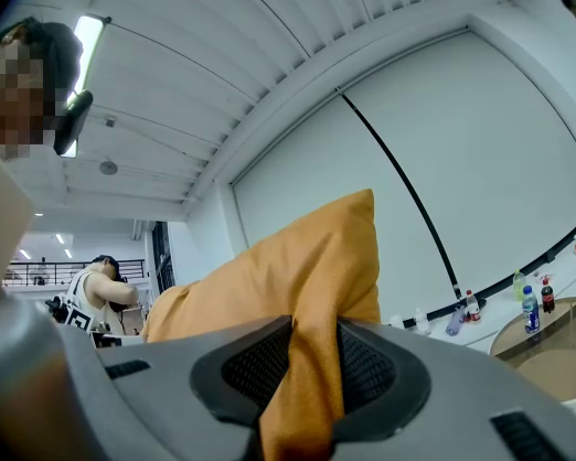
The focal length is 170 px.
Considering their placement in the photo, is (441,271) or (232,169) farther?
(232,169)

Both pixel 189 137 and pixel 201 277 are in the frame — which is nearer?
pixel 189 137

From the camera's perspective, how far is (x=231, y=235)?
1.951 meters

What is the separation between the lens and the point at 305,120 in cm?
158.4

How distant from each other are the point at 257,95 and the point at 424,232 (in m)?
2.047

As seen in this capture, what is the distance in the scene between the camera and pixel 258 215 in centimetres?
193.8

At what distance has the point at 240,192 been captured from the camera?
219.4cm

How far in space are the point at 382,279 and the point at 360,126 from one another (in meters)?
1.298

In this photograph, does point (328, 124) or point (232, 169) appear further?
point (232, 169)

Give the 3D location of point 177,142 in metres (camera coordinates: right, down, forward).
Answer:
(-1.344, -1.034, 1.714)

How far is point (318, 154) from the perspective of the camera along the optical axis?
4.833 ft

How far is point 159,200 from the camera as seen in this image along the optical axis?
8.154 ft

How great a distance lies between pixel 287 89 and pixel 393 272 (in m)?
1.905

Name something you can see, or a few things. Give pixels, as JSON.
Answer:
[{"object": "pillow", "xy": [304, 392]}]

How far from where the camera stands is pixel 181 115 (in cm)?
143.3

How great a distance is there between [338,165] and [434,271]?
3.717 ft

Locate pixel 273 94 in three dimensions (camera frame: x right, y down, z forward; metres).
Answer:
(-0.194, -1.424, 1.481)

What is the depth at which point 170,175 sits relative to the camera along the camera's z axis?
212.3 centimetres
